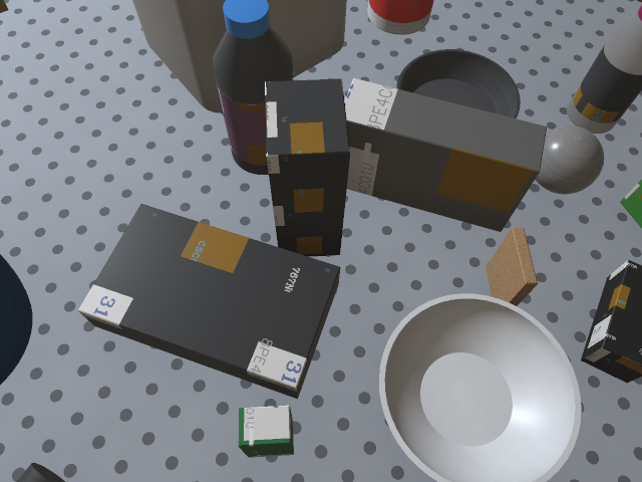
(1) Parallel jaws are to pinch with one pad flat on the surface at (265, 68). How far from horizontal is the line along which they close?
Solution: 29°.
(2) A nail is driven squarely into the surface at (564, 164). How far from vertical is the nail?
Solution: 50°.
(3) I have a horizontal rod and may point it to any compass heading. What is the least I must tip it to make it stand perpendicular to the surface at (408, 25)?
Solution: 1°.
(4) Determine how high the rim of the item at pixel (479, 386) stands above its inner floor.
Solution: 3.3 centimetres.
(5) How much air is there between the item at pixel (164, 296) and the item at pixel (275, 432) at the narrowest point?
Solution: 1.5 centimetres.
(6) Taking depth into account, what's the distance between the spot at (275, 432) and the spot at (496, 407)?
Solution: 16.1 centimetres.
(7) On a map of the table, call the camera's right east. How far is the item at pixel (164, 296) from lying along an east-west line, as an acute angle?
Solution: 19°.
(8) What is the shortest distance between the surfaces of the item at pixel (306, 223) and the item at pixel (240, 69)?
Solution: 2.5 centimetres.
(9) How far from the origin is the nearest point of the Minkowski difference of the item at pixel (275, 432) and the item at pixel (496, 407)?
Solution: 5.8 centimetres.
